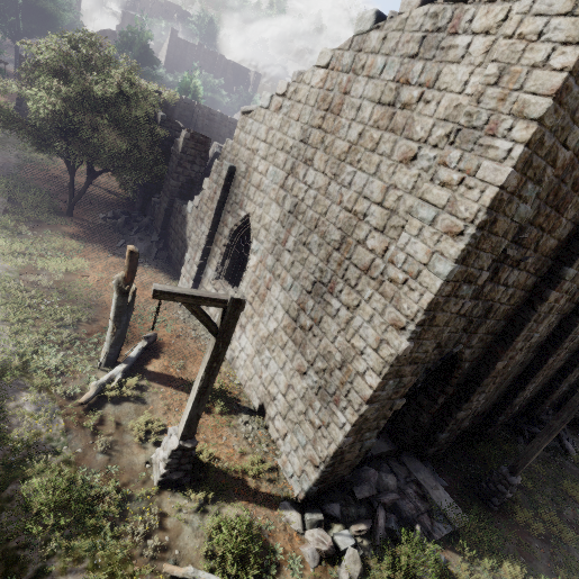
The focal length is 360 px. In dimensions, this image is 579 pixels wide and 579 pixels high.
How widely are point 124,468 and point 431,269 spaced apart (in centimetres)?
766

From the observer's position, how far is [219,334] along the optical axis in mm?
6494

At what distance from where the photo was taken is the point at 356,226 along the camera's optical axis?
8.39 m

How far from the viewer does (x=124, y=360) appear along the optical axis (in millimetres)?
10480

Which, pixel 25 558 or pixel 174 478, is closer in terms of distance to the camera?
pixel 25 558

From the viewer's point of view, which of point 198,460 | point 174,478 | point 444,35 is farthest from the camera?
point 198,460

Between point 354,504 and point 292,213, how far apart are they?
7.83 meters

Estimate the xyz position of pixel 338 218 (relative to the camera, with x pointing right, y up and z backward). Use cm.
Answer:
(123, 176, -889)

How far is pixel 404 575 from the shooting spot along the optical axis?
755cm

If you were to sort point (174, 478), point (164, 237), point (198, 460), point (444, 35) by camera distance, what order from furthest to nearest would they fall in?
point (164, 237) > point (198, 460) > point (174, 478) > point (444, 35)

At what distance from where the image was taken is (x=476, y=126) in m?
5.95

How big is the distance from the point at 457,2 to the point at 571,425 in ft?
76.1

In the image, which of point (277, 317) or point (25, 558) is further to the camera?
point (277, 317)

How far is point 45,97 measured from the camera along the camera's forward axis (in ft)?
50.0

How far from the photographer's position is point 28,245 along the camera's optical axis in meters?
14.5

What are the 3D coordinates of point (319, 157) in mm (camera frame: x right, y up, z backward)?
(820, 3520, -9632)

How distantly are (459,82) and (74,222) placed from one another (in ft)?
59.6

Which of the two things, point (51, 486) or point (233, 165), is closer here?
point (51, 486)

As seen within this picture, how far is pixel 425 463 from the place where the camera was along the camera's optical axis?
38.7 feet

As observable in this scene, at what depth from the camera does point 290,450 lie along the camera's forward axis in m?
9.13

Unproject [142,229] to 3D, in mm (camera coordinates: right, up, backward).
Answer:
(-7760, 3154, -19142)

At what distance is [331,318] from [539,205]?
4.96m

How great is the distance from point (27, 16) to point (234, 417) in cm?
5954
